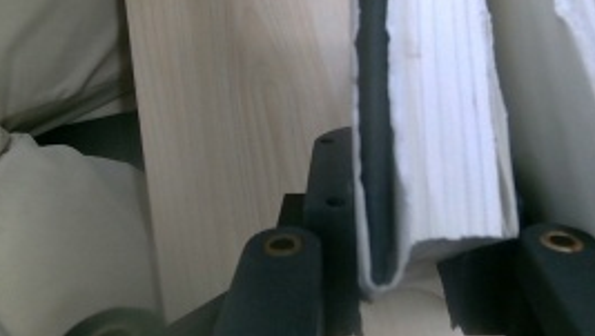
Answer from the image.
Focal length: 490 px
<question>Estimate the camera's range to the surface at (293, 56). Don't use digits.</question>
<answer>twenty-nine centimetres</answer>
<question>What distance is the surface at (255, 201) from the camera at? Don't use digits.</question>
<answer>twenty-six centimetres</answer>
<question>How far from the camera would you say the surface at (230, 94) is? Don't use digits.</question>
<answer>twenty-eight centimetres</answer>
<question>the camera and the surface at (70, 32) more than 20 centimetres apart? Reply YES or NO.</question>
<answer>YES</answer>
<question>Give me the depth of the surface at (186, 301). Don't use digits.</question>
<answer>twenty-five centimetres</answer>
<question>Work out how far the surface at (94, 257) is from the camera's viewpoint. Don't use digits.</question>
<answer>thirty-two centimetres</answer>
<question>How far away from the viewer does the surface at (397, 321) sit? Don't use digits.</question>
<answer>twenty-four centimetres</answer>
